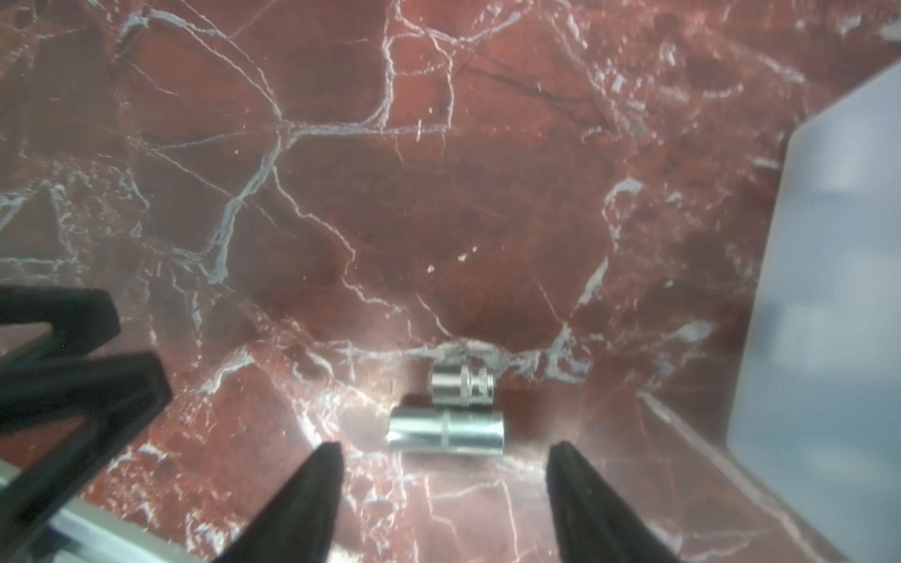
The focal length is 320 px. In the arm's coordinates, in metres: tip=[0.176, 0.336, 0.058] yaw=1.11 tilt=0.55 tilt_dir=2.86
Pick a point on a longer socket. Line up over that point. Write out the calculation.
Longer socket: at (446, 431)
Going straight down, the gripper lands at: (453, 415)
Gap right in the picture ≈ -0.003 m
Gap up in the picture ≈ -0.006 m
Picture right, in the arm's axes = (cos(yaw), sin(yaw)) = (cos(1.11), sin(1.11)) = (0.445, 0.896)
Picture up, in the arm's axes = (-sin(yaw), cos(yaw)) = (-0.896, 0.445)
Move = gap right * picture right + gap up * picture up = -0.003 * (0.445, 0.896) + (-0.006) * (-0.896, 0.445) = (0.004, -0.005) m
Goal = tip + move = (0.176, 0.336) + (0.004, -0.005) = (0.180, 0.331) m
Distance to move = sqrt(0.004^2 + (-0.005)^2) = 0.006 m
Lined up before moving (within 0.02 m)? 0.006 < 0.02, so yes
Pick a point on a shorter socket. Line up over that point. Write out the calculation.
Shorter socket: at (463, 384)
Going straight down, the gripper lands at: (453, 415)
Gap right in the picture ≈ 0.004 m
Gap up in the picture ≈ 0.012 m
Picture right, in the arm's axes = (cos(yaw), sin(yaw)) = (cos(1.11), sin(1.11)) = (0.445, 0.896)
Picture up, in the arm's axes = (-sin(yaw), cos(yaw)) = (-0.896, 0.445)
Move = gap right * picture right + gap up * picture up = 0.004 * (0.445, 0.896) + 0.012 * (-0.896, 0.445) = (-0.009, 0.009) m
Goal = tip + move = (0.176, 0.336) + (-0.009, 0.009) = (0.167, 0.345) m
Distance to move = sqrt((-0.009)^2 + 0.009^2) = 0.013 m
Lined up before moving (within 0.02 m)? 0.013 < 0.02, so yes
